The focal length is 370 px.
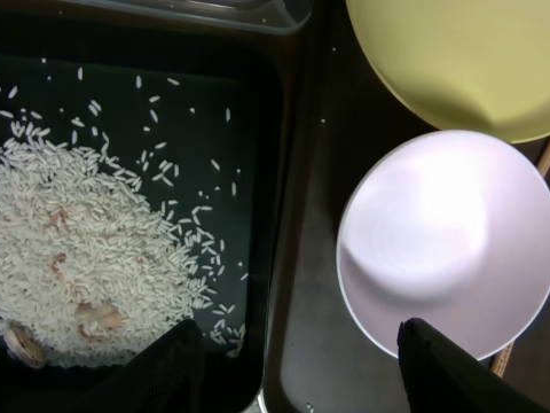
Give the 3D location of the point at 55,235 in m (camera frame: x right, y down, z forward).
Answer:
(-0.117, 0.016, 0.205)

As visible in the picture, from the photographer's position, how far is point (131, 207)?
0.689ft

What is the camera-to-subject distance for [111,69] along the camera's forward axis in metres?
0.205

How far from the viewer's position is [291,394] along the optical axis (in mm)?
229

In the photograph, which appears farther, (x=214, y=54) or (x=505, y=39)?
(x=505, y=39)

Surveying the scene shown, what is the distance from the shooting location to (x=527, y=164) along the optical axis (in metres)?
0.181

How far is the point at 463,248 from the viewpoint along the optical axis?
22.5cm

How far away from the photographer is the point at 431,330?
0.079m

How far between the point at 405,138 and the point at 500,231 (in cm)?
7.9

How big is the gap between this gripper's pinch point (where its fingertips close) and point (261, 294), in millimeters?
114

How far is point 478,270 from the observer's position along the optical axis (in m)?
0.223

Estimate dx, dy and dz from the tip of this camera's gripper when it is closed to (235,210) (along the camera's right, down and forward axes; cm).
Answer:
(-2.8, -3.2, 12.2)

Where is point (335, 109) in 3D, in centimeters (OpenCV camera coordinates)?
(3.5, -5.7, 21.6)

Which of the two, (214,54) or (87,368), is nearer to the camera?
(214,54)

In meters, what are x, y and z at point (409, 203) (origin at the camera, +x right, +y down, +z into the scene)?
(0.081, -0.002, 0.220)

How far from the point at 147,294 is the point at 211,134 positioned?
9.6 centimetres

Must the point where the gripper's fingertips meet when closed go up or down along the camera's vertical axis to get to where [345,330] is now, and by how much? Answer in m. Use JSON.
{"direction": "down", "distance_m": 0.043}

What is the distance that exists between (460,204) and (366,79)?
0.311ft

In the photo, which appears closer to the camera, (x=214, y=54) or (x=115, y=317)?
(x=214, y=54)

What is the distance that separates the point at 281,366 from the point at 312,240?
80 millimetres

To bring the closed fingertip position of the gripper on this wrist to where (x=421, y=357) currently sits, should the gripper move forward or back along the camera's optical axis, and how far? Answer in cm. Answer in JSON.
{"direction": "back", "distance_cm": 1.7}

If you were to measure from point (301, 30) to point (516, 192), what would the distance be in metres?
0.150

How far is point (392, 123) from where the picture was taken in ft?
0.721

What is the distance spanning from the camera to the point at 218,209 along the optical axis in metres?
0.216

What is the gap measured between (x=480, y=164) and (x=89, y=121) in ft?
0.705
